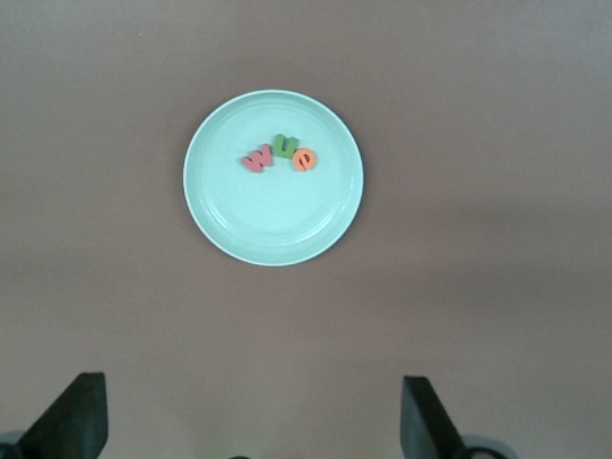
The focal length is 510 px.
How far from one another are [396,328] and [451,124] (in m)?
0.257

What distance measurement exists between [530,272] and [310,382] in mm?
305

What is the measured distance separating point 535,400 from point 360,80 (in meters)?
0.472

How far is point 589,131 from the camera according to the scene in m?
0.571

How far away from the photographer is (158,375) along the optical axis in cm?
65.8

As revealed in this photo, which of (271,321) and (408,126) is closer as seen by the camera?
(408,126)

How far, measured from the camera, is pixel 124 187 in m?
0.582

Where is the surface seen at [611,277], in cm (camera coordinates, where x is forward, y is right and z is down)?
(62.4, 37.1, 5.9)

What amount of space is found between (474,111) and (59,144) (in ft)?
1.544

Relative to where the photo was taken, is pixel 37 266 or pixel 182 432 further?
pixel 182 432

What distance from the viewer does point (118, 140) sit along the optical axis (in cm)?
56.5

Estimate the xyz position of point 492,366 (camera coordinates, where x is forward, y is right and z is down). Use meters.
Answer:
(0.659, 0.237, 0.175)

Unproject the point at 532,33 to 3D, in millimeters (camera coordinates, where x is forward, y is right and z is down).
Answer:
(538, 244, -211)

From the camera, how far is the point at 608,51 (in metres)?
0.545

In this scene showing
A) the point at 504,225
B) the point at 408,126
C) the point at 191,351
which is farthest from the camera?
the point at 191,351

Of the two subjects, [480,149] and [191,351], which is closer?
[480,149]

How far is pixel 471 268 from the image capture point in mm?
618

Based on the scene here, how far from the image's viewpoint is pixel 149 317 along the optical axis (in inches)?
24.90

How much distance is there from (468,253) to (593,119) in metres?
0.203

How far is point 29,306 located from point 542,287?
635 millimetres

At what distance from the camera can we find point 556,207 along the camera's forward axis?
59.7 cm

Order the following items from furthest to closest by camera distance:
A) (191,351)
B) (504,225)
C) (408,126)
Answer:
(191,351) > (504,225) > (408,126)

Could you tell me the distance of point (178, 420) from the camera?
0.678m
